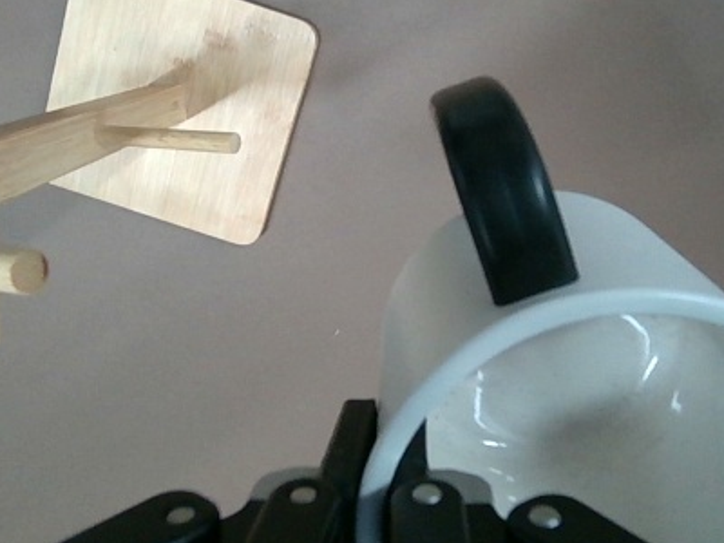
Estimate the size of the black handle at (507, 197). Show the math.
Actual size ≈ 3.8 cm
Edges: (469, 82), (539, 292)
Size in the image = sqrt((539 - 469)^2 + (292 - 82)^2) = 221 px
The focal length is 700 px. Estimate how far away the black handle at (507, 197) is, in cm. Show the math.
Depth = focal length * actual size / size in the image = 700 * 3.8 / 221 = 12.0 cm
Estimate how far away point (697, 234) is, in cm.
49.6
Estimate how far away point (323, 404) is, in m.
0.535
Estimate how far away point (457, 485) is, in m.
0.126
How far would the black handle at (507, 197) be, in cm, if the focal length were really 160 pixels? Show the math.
Depth = focal length * actual size / size in the image = 160 * 3.8 / 221 = 2.8 cm
